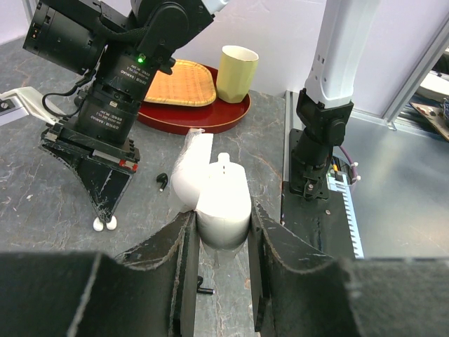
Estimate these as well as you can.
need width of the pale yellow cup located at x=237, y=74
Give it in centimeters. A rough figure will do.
Roughly 8 cm.
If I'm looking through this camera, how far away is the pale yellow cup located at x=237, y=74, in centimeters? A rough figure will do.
Approximately 60 cm.
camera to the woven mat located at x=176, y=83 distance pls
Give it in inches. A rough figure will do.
Maybe 26 in.
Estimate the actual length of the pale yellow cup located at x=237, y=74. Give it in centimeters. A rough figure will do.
13 cm or so.
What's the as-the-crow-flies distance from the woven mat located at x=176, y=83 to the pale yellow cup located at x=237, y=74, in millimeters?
~152 mm
